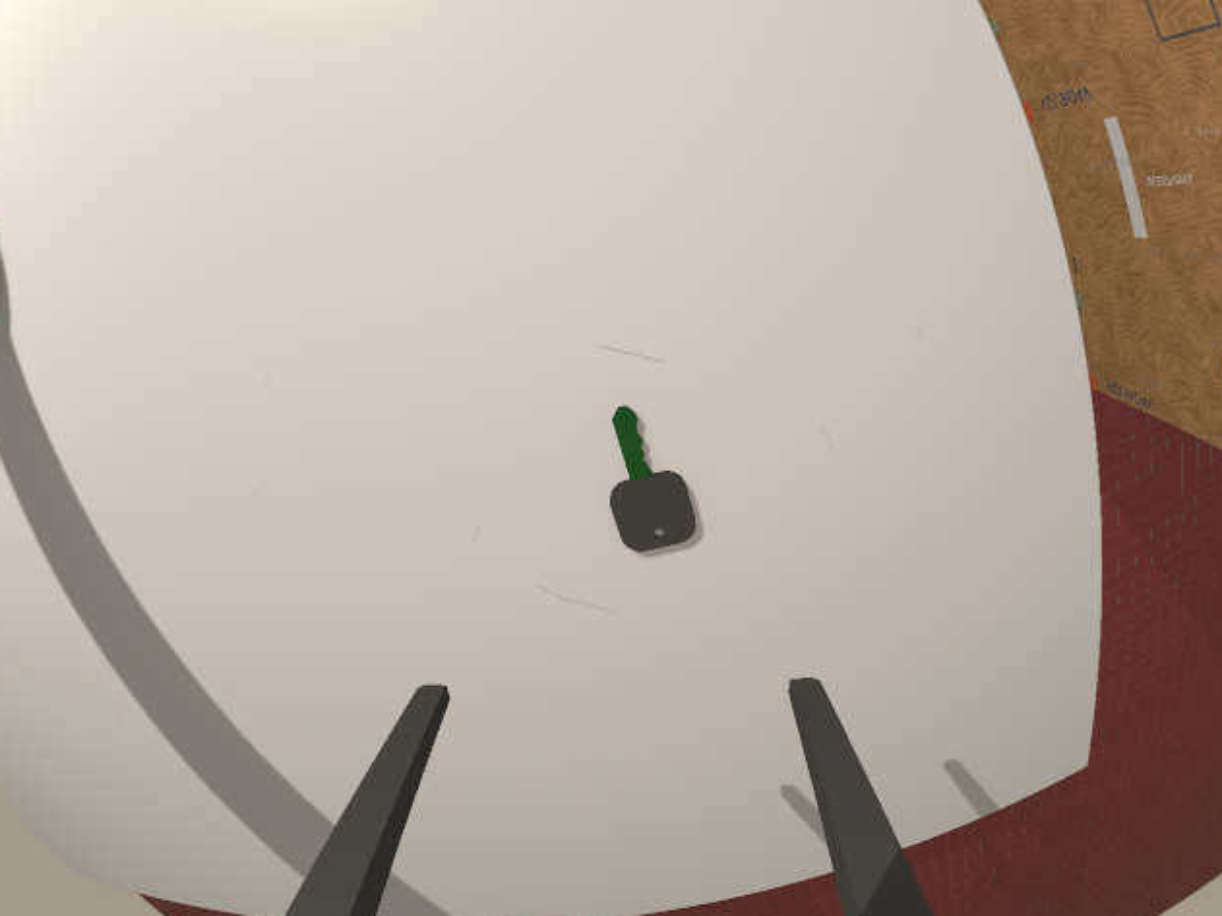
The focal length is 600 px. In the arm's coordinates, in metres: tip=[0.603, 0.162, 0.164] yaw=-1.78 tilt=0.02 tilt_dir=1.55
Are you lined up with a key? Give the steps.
Key: pixel (647, 494)
Where the gripper would land: (635, 498)
Gap right in the picture ~ 0.004 m
Gap up in the picture ~ 0.002 m
Picture right, in the arm's axes = (cos(yaw), sin(yaw)) = (cos(-1.78), sin(-1.78)) = (-0.208, -0.978)
Picture up, in the arm's axes = (-sin(yaw), cos(yaw)) = (0.978, -0.208)
Move = gap right * picture right + gap up * picture up = 0.004 * (-0.208, -0.978) + 0.002 * (0.978, -0.208) = (0.001, -0.004) m
New position = tip + move = (0.603, 0.162) + (0.001, -0.004) = (0.604, 0.158) m
Length of the move = sqrt(0.001**2 + (-0.004)**2) = 0.004 m
Lined up (within 0.02 m)? 0.004 < 0.02, so yes
